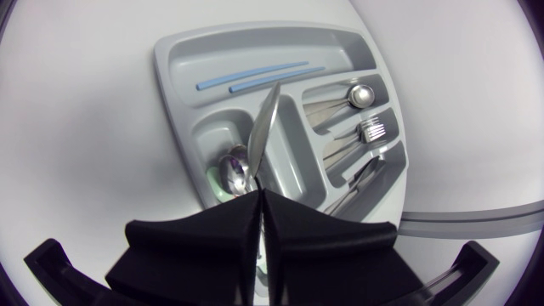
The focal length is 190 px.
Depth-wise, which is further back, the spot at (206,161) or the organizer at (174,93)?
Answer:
the spot at (206,161)
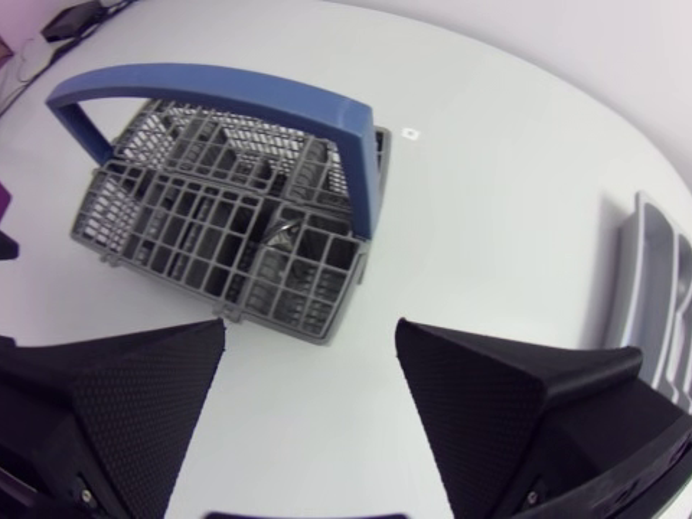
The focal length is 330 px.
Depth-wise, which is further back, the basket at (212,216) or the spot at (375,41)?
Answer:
the spot at (375,41)
